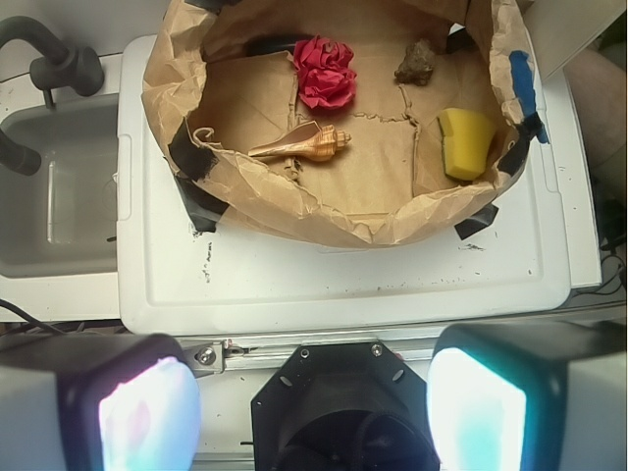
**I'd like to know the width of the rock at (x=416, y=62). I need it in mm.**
27 mm

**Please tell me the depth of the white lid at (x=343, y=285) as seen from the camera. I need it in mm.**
278 mm

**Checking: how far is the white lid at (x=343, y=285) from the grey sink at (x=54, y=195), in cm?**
33.4 cm

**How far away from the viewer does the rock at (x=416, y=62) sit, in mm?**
272 mm

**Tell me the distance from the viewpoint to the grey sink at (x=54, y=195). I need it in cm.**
34.8 cm

